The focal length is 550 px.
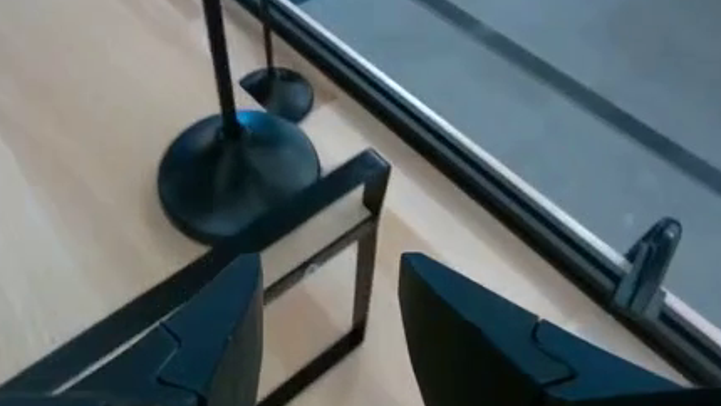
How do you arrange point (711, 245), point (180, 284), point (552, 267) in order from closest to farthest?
point (180, 284) < point (552, 267) < point (711, 245)

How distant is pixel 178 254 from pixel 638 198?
150.5 centimetres

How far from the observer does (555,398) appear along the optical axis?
0.061m

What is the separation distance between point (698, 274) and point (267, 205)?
142.8 centimetres

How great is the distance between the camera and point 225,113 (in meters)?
0.198

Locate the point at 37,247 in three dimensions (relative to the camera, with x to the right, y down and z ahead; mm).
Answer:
(-130, 18, 205)

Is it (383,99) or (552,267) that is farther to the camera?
(383,99)

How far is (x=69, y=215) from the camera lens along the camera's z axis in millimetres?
215

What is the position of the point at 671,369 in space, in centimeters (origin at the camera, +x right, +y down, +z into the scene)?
(18.3, 9.9, 35.1)

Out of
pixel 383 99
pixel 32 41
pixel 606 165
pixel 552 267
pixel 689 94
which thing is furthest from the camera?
pixel 689 94

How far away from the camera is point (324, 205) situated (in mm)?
190

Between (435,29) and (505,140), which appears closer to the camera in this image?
(505,140)

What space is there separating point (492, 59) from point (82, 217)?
1.721m

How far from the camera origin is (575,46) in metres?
1.848

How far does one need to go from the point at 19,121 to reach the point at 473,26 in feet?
5.939

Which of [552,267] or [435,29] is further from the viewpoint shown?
[435,29]

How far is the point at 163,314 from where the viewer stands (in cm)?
16.3

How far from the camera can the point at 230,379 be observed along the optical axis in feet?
0.226

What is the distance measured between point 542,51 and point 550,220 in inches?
62.34

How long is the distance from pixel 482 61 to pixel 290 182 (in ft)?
5.492

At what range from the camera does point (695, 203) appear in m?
1.498

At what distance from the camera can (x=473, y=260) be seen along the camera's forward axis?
38.5cm

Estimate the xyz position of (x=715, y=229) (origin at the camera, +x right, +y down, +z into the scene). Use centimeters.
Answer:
(86.5, 6.3, 145.6)
